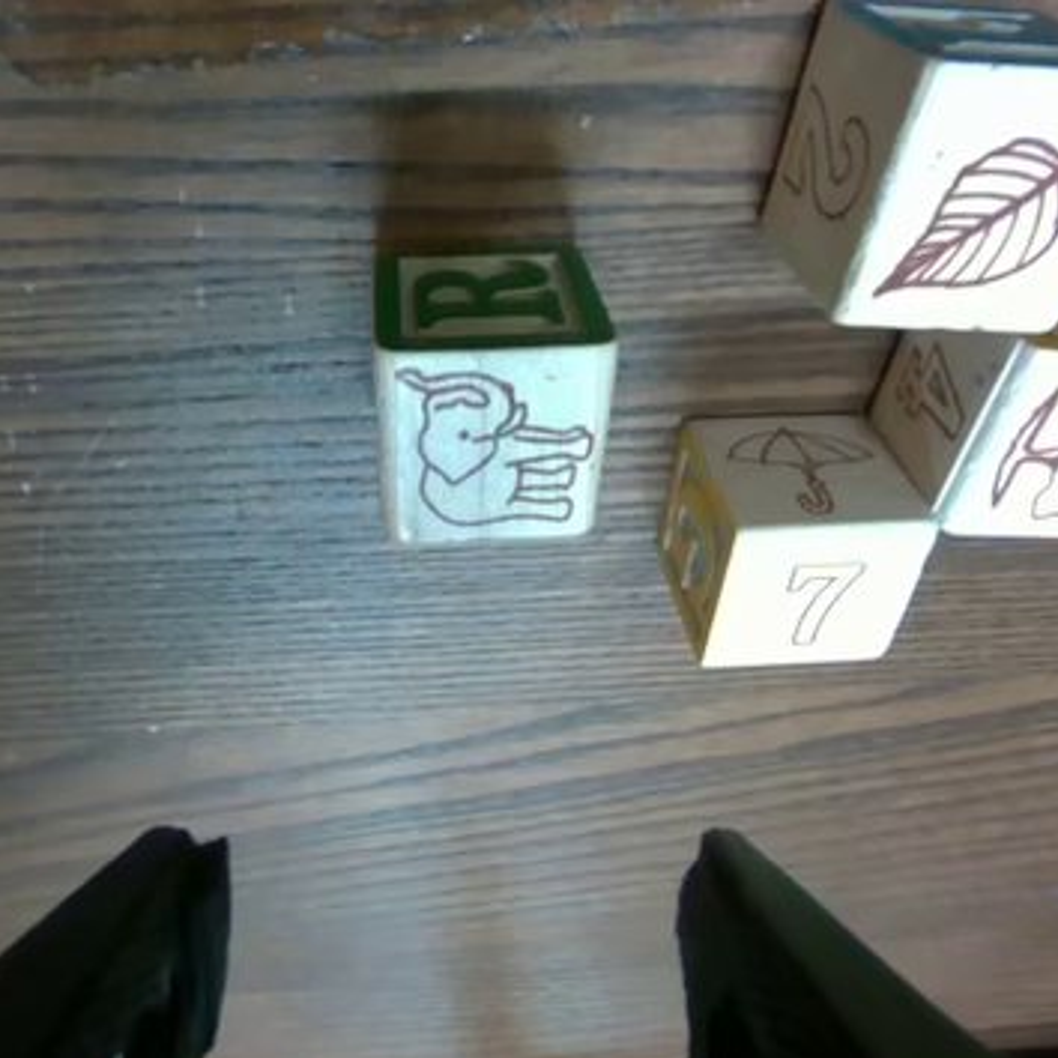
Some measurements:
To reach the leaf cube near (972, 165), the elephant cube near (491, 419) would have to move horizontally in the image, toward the right.
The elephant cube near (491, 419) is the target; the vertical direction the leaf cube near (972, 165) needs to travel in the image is down.
